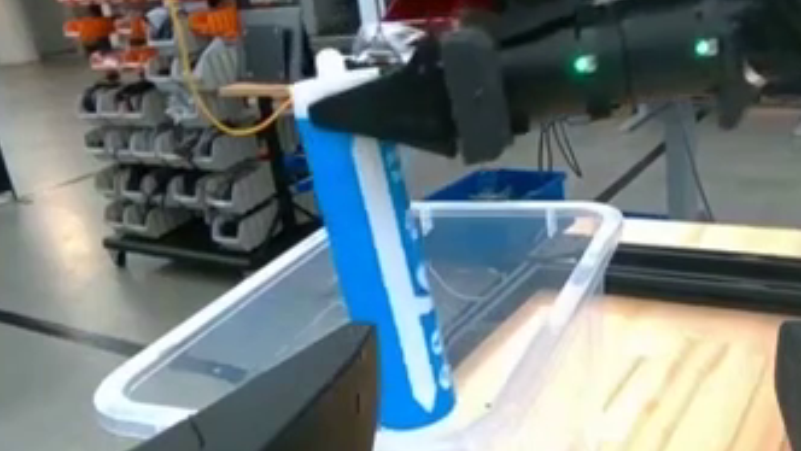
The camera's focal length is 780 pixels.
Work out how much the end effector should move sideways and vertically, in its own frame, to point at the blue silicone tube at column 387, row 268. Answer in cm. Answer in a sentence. Aligning the claw with the blue silicone tube at column 387, row 268 in the gripper frame takes 7.6 cm left and 10.4 cm down.
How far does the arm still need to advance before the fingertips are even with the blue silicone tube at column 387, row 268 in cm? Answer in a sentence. Along where the gripper points, the separation between its tips and the blue silicone tube at column 387, row 268 is 27.8 cm.
